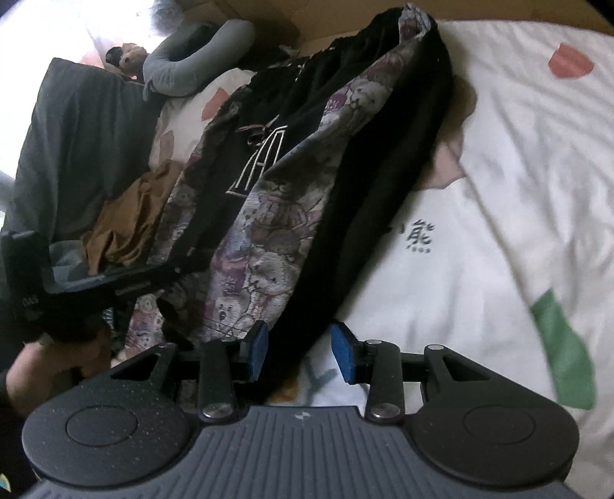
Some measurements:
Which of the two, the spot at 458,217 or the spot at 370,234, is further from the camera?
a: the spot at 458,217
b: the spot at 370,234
b
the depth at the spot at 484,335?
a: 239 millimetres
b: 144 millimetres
b
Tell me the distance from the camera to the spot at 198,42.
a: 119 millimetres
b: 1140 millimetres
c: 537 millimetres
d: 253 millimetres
c
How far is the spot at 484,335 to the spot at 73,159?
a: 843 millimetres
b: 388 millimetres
a
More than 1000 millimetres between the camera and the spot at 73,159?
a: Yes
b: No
b
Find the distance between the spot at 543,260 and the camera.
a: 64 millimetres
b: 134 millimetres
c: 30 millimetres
b
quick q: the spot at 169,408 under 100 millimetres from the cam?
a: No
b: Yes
b
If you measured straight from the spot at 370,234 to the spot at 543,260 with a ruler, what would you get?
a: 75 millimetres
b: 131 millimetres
b
